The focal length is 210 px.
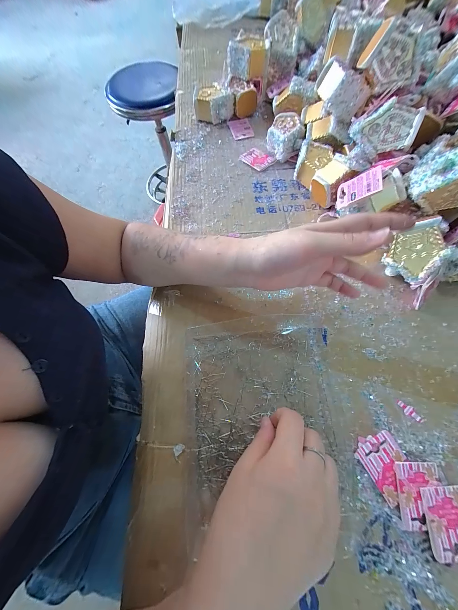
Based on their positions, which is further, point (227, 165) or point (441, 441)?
point (227, 165)

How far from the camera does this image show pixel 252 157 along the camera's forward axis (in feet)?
1.44

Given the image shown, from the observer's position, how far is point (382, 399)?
257 millimetres

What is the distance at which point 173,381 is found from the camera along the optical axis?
273mm

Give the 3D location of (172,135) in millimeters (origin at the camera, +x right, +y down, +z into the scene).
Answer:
(-135, -403, 493)

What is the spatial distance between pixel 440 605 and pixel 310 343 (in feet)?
0.85

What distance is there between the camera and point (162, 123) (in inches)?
35.34

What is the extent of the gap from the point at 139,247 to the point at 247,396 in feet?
0.78

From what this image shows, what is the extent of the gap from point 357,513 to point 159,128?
51.74 inches

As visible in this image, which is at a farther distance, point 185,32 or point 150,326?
point 185,32

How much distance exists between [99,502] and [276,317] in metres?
0.39

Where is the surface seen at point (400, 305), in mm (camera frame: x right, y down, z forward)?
(249, 1, 302)

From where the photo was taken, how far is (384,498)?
0.22 meters

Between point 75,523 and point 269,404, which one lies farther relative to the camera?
point 75,523

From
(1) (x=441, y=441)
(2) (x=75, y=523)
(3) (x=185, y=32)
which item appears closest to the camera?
(1) (x=441, y=441)

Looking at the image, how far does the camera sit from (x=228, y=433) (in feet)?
0.81

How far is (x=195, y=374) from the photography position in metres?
0.27

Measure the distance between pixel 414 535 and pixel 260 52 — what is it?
77.4 centimetres

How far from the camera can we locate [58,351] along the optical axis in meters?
0.21

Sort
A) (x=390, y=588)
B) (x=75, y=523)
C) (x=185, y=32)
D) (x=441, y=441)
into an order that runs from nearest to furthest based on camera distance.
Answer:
1. (x=390, y=588)
2. (x=441, y=441)
3. (x=75, y=523)
4. (x=185, y=32)

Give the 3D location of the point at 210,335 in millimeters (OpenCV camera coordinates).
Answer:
(-26, 42, 290)

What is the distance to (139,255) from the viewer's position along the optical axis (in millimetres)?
278

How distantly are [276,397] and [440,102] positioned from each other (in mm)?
510
